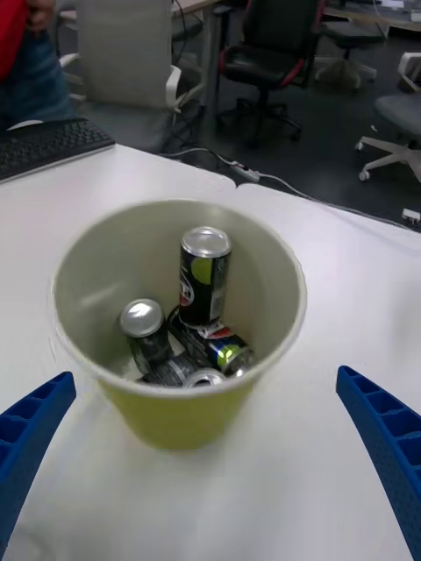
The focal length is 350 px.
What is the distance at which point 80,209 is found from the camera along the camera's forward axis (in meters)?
0.67

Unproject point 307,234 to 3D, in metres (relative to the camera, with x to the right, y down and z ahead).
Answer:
(0.192, -0.093, 0.671)

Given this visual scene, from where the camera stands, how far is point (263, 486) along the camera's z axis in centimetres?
38.7

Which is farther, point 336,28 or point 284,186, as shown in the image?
point 336,28

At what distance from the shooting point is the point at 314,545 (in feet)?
1.16

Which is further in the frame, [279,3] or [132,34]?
[279,3]

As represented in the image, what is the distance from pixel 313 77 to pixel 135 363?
12.311 feet

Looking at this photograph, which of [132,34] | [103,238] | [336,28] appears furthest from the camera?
[336,28]

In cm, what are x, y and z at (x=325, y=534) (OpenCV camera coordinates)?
(12.4, 26.7, 36.1)

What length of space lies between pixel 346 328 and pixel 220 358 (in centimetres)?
26.8

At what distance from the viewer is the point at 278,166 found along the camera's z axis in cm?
234.4

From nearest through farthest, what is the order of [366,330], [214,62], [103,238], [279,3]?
[103,238]
[366,330]
[279,3]
[214,62]

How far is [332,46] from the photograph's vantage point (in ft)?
11.86

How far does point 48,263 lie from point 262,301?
0.40 m

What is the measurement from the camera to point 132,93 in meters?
1.76

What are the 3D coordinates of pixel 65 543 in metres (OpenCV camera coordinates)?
(-0.144, 0.262, 0.342)

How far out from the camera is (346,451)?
1.366 feet

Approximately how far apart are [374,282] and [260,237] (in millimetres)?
360

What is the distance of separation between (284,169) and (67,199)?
75.26 inches

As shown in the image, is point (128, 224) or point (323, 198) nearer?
point (128, 224)

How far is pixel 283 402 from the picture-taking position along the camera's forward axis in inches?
17.76

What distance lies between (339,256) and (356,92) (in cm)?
329.5

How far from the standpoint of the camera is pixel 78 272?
0.31m
